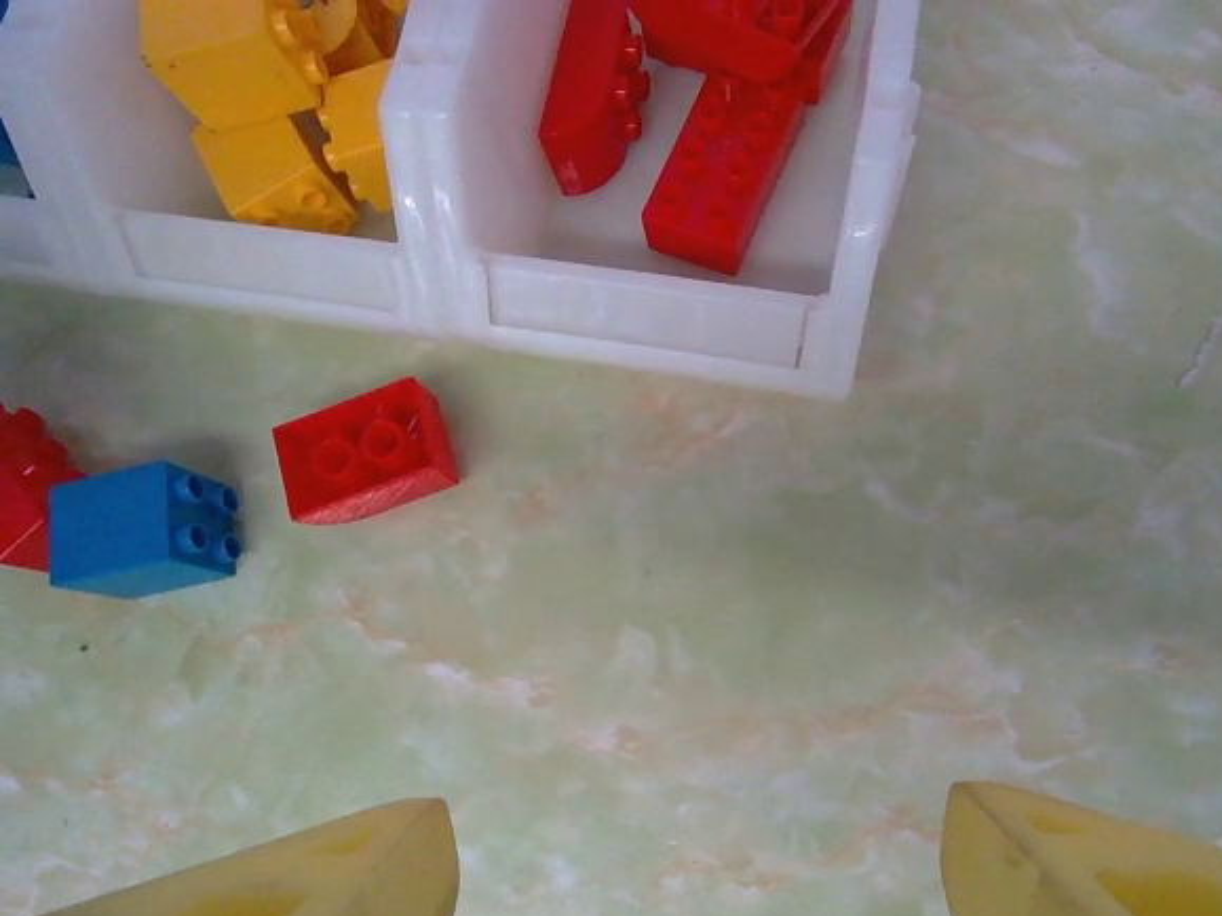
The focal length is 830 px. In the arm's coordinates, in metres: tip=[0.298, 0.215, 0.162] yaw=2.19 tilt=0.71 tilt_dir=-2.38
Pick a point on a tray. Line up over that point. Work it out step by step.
Tray: pixel (657, 317)
Where the gripper would land: (763, 772)
Error right in the picture ~ -0.021 m
Error up in the picture ~ 0.123 m
Picture right, in the arm's axes = (cos(yaw), sin(yaw)) = (cos(2.19), sin(2.19)) = (-0.580, 0.814)
Picture up, in the arm's axes = (-sin(yaw), cos(yaw)) = (-0.814, -0.580)
Move = error right * picture right + error up * picture up = -0.021 * (-0.580, 0.814) + 0.123 * (-0.814, -0.580) = (-0.088, -0.088) m
New position = tip + move = (0.298, 0.215) + (-0.088, -0.088) = (0.210, 0.127) m
Length of the move = sqrt((-0.088)**2 + (-0.088)**2) = 0.124 m
Already lined up (within 0.02 m)? 0.124 >= 0.02, so no
